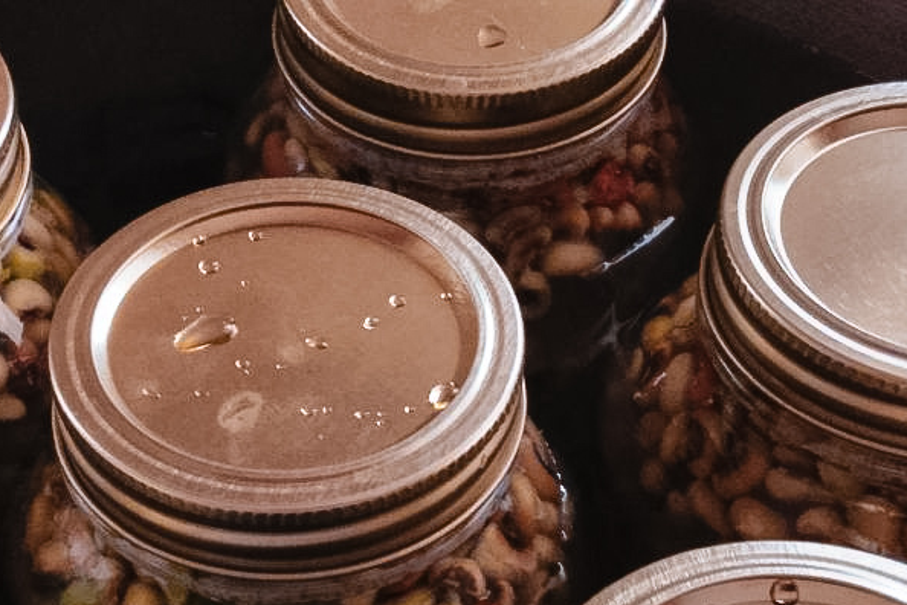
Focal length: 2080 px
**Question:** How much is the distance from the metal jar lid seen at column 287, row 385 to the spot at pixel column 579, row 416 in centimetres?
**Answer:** 10.4

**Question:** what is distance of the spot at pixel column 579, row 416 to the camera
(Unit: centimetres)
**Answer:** 41.3

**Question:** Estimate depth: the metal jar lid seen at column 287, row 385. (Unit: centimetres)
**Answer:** 32.6

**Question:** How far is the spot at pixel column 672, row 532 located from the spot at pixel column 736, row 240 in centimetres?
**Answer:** 5.9

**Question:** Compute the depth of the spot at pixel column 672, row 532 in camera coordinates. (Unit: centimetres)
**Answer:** 37.7

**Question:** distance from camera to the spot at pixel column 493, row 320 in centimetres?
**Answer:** 33.2

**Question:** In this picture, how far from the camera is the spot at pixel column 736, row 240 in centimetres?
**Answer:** 34.5

